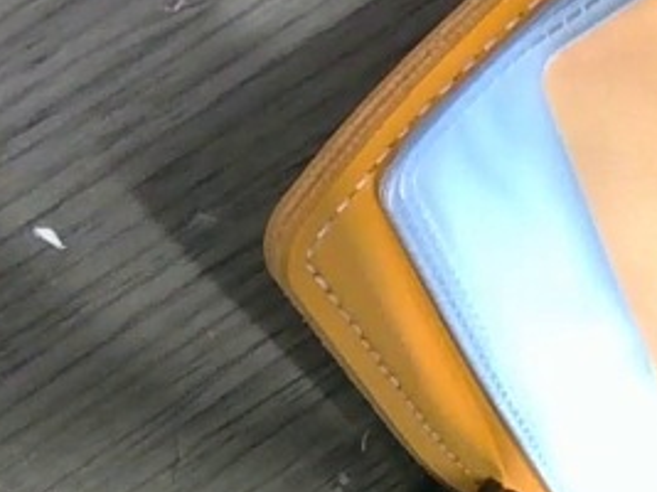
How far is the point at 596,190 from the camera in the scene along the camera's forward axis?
0.114 m

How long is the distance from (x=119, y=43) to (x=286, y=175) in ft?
0.072

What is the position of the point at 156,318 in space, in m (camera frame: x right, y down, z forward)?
(-0.018, 0.008, 0.114)

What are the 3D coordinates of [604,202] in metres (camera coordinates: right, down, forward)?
(0.030, -0.005, 0.115)

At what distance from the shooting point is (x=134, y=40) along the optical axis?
0.326 ft

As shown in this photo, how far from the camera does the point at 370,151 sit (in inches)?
4.11

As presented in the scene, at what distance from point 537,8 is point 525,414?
50 millimetres

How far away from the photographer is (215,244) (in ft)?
0.369

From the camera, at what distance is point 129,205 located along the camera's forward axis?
10.7cm

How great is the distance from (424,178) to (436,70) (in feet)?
0.034

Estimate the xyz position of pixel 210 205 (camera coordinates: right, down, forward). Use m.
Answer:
(-0.011, -0.004, 0.110)

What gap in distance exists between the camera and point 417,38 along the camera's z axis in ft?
0.361

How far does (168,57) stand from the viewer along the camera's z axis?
0.101m

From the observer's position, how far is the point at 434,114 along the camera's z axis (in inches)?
4.07

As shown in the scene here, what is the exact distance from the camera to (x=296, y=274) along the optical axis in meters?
0.108

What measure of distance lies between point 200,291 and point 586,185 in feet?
0.139

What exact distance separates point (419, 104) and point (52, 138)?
0.110 ft
